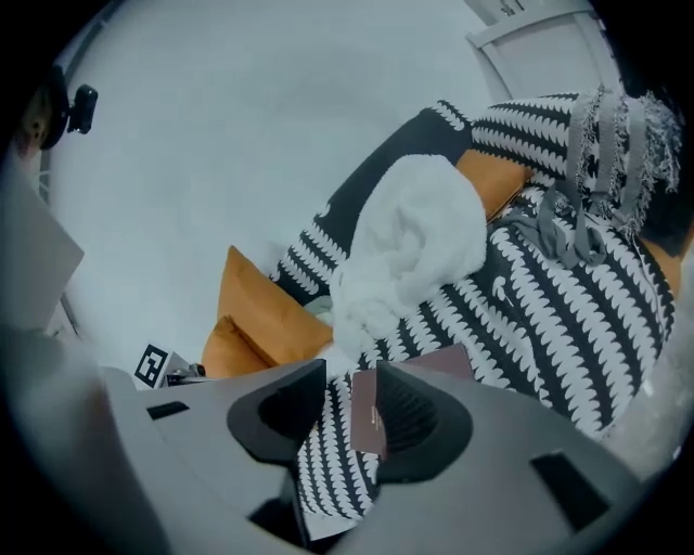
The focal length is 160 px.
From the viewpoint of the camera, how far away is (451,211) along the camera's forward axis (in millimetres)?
285

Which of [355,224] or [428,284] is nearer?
[428,284]

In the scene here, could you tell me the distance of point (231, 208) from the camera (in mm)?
440

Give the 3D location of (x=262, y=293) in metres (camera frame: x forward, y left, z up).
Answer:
(0.400, 0.235, -0.032)

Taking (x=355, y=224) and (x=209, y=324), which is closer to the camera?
(x=355, y=224)

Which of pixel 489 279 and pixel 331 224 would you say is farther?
pixel 331 224

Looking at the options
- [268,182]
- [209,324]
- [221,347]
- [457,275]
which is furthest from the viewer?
[209,324]

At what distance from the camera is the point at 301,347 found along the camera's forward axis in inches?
15.44

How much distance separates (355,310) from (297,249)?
0.260m

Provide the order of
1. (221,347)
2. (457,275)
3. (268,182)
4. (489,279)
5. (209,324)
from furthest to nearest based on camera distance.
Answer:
(209,324) > (268,182) > (221,347) > (457,275) > (489,279)

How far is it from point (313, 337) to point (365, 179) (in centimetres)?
45.0

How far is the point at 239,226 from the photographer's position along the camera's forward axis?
1.552 feet

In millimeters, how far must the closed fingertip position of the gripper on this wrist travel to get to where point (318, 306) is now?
426

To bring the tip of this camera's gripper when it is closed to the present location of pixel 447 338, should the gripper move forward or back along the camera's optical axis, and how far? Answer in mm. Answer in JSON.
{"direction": "forward", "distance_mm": 165}

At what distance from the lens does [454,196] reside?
285 mm

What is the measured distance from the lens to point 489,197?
0.281m

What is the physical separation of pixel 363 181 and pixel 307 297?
1.312 feet

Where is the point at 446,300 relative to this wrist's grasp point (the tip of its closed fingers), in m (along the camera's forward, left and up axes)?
(0.203, -0.201, 0.012)

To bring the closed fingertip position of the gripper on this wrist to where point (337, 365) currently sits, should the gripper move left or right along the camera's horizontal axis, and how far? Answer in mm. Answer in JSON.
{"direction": "left", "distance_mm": 33}

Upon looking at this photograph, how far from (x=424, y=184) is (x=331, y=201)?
26.1 cm

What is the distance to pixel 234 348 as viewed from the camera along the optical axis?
0.374 meters

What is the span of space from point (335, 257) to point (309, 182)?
0.250 m

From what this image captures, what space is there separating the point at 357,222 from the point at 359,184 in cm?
11.1

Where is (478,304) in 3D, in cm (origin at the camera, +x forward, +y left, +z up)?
(25.6, -23.3, -4.2)

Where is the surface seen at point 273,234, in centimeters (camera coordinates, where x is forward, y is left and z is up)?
(51.2, 26.6, 15.7)

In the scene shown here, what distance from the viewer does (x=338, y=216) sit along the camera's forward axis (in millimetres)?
445

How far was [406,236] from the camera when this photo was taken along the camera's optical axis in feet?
1.127
